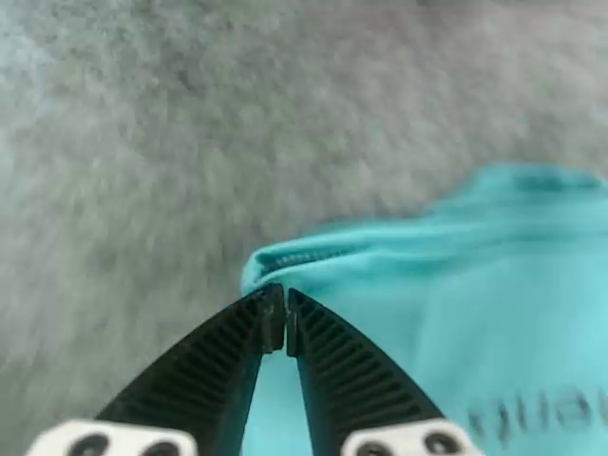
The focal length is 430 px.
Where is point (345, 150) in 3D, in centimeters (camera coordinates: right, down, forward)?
(1.1, -2.6, 14.3)

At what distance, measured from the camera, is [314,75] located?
0.445 ft

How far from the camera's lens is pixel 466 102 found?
14.1 cm

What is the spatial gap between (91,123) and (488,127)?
129 mm

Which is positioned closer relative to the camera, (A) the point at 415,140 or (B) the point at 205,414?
(B) the point at 205,414

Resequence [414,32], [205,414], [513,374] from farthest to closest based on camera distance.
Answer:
[513,374] → [414,32] → [205,414]

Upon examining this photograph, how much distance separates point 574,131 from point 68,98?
166 millimetres

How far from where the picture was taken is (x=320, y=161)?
143 mm

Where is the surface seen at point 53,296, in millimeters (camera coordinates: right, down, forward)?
(-90, 24, 150)

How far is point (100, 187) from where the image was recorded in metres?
0.141

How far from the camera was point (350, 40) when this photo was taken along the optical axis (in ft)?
0.438

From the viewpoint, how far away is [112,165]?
5.49 inches

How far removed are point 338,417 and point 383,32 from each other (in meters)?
0.111

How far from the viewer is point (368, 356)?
0.100 meters

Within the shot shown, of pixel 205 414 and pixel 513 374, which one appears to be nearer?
pixel 205 414

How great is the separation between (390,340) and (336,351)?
52mm

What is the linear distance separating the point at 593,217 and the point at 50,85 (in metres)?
0.179

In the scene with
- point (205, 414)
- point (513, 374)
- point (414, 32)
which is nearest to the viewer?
point (205, 414)

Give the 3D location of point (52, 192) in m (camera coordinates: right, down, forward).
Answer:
(-0.085, -0.012, 0.140)

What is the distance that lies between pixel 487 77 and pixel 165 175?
0.360 ft

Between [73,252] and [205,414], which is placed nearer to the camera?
[205,414]

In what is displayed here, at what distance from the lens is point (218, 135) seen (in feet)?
0.456

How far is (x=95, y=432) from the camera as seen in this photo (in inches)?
2.79
